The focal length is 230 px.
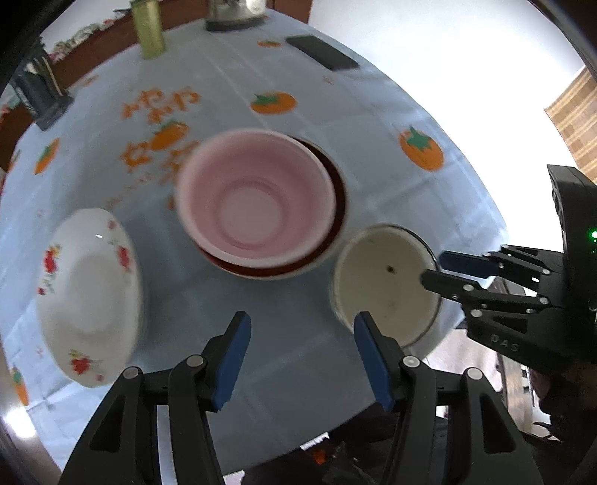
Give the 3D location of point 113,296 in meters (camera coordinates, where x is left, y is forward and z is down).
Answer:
(0.186, 0.169, 0.039)

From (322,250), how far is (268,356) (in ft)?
0.36

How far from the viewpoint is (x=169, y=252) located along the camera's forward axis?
0.660ft

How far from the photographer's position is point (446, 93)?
0.52 meters

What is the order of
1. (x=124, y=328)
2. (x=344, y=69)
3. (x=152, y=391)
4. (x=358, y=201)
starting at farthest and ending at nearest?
(x=344, y=69), (x=358, y=201), (x=124, y=328), (x=152, y=391)

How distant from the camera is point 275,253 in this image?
0.591ft

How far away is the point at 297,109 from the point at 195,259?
233 mm

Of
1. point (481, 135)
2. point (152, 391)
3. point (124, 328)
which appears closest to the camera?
point (152, 391)

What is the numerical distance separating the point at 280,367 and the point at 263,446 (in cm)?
9.3

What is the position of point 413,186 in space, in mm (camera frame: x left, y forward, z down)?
(-145, 260, -90)

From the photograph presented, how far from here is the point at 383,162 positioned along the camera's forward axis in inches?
10.33

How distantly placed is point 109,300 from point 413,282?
308 mm

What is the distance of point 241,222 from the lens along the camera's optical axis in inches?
7.87

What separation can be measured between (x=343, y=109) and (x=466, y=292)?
0.941 ft

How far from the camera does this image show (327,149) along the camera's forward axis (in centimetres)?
25.4

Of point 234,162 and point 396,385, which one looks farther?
point 234,162

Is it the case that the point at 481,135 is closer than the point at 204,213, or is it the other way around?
the point at 204,213

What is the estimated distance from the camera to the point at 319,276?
0.710 feet

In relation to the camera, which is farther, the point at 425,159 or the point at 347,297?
the point at 425,159

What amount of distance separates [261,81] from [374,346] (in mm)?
375

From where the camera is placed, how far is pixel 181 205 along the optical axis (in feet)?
0.45

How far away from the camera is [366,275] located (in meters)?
0.22

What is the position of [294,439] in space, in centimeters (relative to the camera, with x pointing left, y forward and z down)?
(0.6, 17.4, 18.1)
